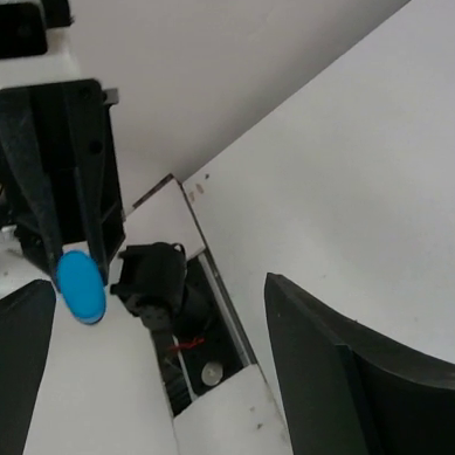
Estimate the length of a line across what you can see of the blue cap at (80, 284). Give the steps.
Physical size ~ 2.8 cm
Edges: (69, 251), (93, 323)
Apparent size = sqrt((93 - 69)**2 + (323 - 251)**2) = 76 px
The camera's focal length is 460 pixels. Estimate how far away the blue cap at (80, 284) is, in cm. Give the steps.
Distance from the camera = focal length * physical size / apparent size = 460 * 2.8 / 76 = 16.9 cm
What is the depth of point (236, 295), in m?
0.604
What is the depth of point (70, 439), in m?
0.650
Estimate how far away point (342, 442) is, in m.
0.084
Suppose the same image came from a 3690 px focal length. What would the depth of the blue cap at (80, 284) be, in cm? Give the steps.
Distance from the camera = focal length * physical size / apparent size = 3690 * 2.8 / 76 = 135.9 cm
